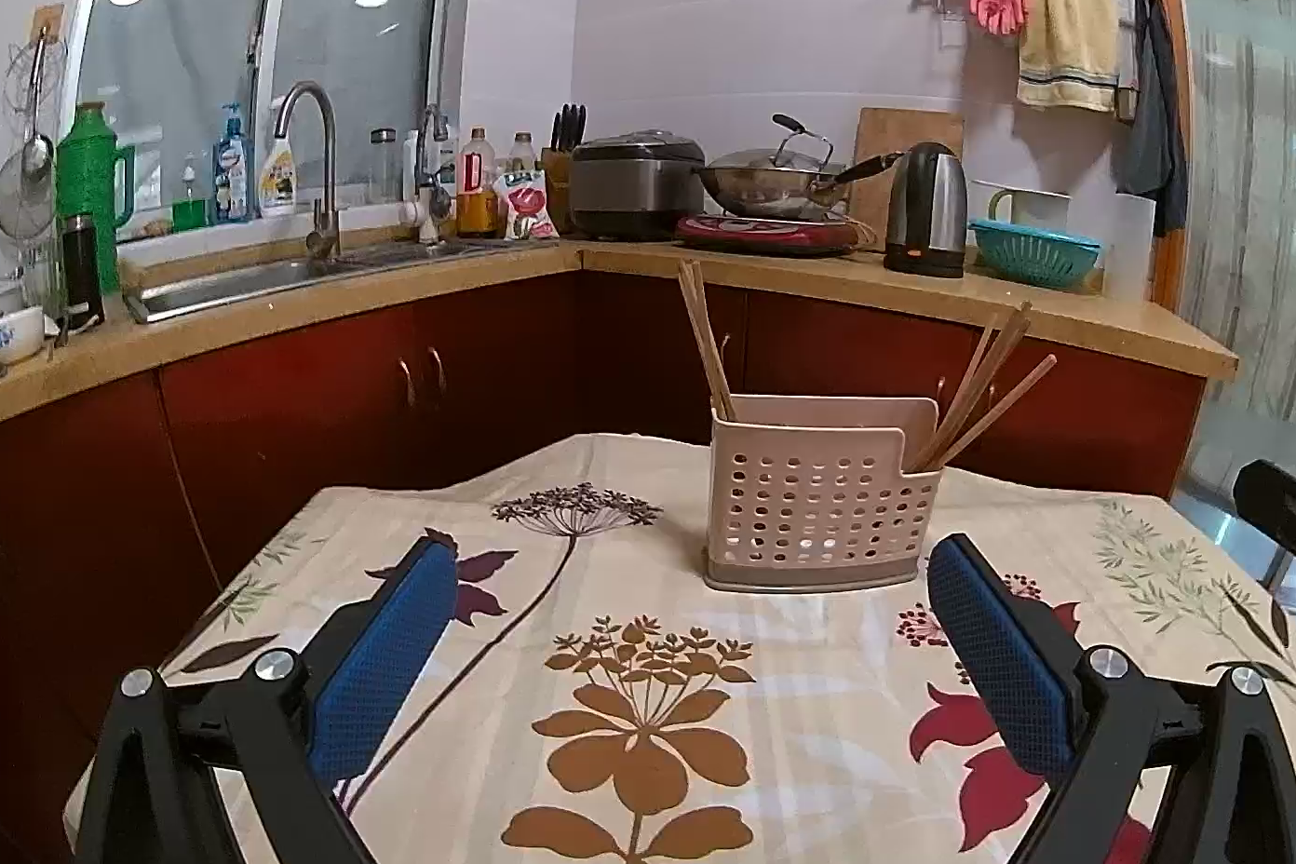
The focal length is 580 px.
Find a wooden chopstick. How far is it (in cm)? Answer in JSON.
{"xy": [691, 278], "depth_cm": 40.0}
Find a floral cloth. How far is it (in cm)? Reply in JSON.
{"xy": [654, 766], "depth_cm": 27.4}
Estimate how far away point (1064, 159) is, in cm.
101.8
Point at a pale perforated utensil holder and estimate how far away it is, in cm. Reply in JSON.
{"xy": [815, 506], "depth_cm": 40.9}
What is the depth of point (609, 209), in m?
1.150
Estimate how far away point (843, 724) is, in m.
0.304
